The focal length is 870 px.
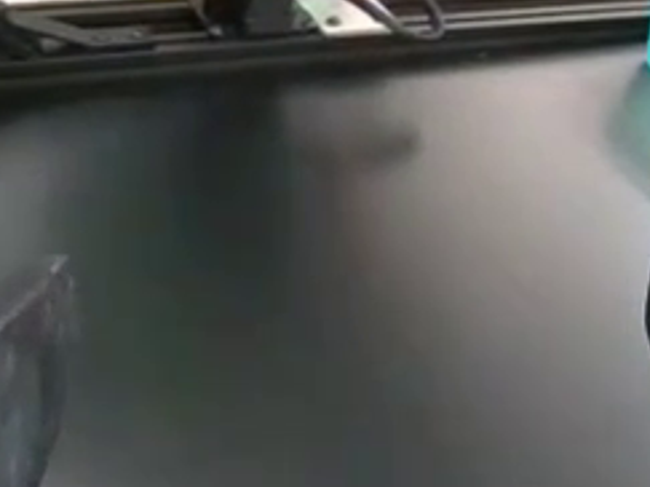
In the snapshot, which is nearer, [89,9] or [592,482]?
[592,482]

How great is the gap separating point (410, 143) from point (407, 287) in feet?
0.368

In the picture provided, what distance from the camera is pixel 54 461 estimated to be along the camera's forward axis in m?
0.287

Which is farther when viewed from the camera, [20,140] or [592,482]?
[20,140]

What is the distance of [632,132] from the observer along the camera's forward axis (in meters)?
0.488

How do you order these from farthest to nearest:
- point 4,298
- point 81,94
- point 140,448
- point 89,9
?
point 89,9, point 81,94, point 140,448, point 4,298

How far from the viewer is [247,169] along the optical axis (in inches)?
16.54

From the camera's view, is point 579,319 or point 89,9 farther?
point 89,9

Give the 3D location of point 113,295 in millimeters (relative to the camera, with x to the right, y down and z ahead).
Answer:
(-84, 20, 347)

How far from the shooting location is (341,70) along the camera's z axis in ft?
1.662

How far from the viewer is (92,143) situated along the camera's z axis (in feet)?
1.388

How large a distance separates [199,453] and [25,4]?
1.009 ft

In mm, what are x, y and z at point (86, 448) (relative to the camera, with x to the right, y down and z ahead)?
(-78, 66, 292)

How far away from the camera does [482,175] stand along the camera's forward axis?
438 millimetres

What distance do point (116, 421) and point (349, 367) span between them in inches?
3.39

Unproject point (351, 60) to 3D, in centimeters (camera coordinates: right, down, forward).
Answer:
(1.6, -11.0, 51.4)

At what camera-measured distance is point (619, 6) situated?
581mm

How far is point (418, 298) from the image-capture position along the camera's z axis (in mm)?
365

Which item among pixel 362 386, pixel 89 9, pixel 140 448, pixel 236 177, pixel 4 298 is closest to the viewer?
pixel 4 298

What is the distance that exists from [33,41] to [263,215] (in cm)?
16.0

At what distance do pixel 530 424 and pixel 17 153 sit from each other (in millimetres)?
259

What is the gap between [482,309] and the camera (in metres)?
0.364

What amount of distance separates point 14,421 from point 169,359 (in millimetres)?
241
